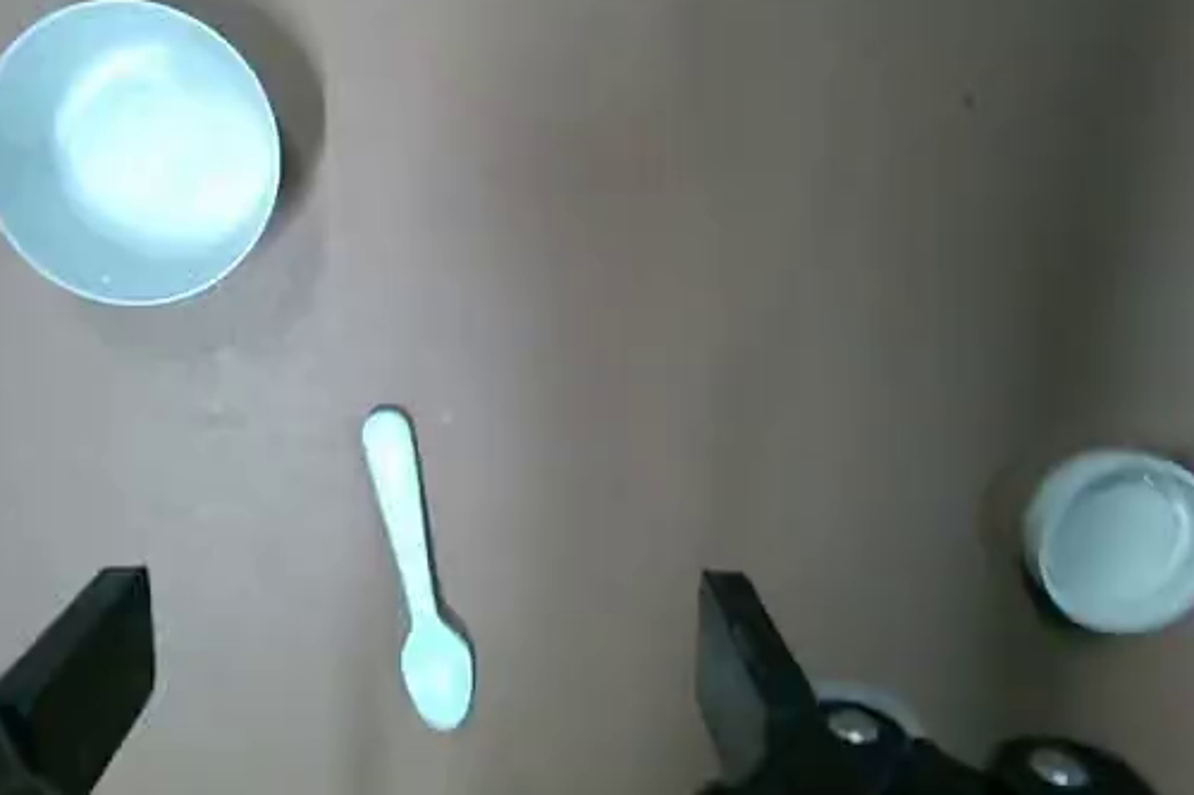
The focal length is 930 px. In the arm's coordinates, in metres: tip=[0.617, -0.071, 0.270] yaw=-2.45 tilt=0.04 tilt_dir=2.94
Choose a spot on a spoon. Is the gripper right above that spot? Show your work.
Spoon: at (411, 569)
Going straight down, the gripper lands at: (454, 301)
Error right in the picture ≈ -0.021 m
Error up in the picture ≈ -0.127 m
Picture right, in the arm's axes = (cos(yaw), sin(yaw)) = (cos(-2.45), sin(-2.45)) = (-0.770, -0.638)
Picture up, in the arm's axes = (-sin(yaw), cos(yaw)) = (0.638, -0.770)
Move = error right × picture right + error up × picture up = -0.021 × (-0.770, -0.638) + (-0.127) × (0.638, -0.770) = (-0.065, 0.111) m
Target = tip + move = (0.617, -0.071) + (-0.065, 0.111) = (0.552, 0.040) m
Distance to move = √((-0.065)² + 0.111²) = 0.129 m
Lined up (within 0.02 m)? 0.129 ≥ 0.02, so no
